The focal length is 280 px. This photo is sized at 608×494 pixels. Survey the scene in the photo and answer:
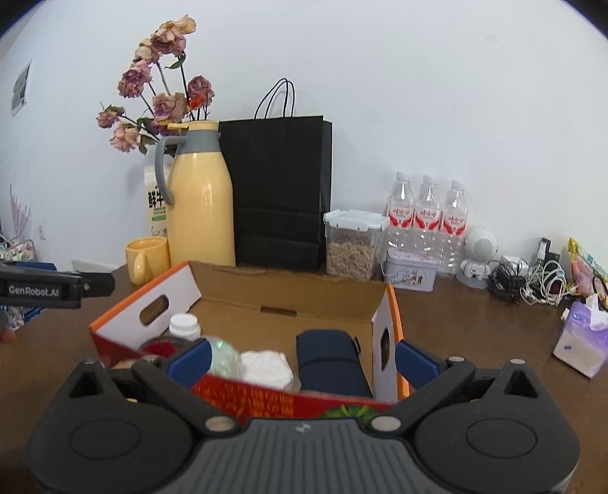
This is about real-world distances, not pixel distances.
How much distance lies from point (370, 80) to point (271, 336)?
58.5 cm

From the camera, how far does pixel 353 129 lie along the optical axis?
584 mm

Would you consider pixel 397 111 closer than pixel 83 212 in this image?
Yes

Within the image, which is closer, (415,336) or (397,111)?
(415,336)

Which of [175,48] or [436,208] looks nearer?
[175,48]

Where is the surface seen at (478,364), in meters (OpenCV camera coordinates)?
(0.243, 0.126, 0.326)

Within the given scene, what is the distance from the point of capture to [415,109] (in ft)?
1.731

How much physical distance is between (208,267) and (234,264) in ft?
0.467

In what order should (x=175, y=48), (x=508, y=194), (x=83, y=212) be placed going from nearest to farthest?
(x=175, y=48)
(x=508, y=194)
(x=83, y=212)

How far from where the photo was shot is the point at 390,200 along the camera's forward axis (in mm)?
589

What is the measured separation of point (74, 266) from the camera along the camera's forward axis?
1049 mm

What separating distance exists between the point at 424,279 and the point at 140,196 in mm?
876

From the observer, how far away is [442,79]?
0.479 meters

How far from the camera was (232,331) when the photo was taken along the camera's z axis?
0.392 m

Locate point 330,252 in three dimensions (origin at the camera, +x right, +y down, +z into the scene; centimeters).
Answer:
(5.2, -4.4, 57.2)

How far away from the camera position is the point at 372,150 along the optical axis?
0.591 m

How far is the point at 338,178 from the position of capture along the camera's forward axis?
25.08 inches

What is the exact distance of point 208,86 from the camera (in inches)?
17.98

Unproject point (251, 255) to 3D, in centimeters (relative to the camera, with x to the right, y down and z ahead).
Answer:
(-12.2, -4.2, 63.7)

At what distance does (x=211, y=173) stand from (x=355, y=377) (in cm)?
42.0

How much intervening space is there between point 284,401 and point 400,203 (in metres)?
0.499

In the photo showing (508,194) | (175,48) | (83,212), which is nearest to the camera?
(175,48)

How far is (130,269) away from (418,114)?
0.706 meters
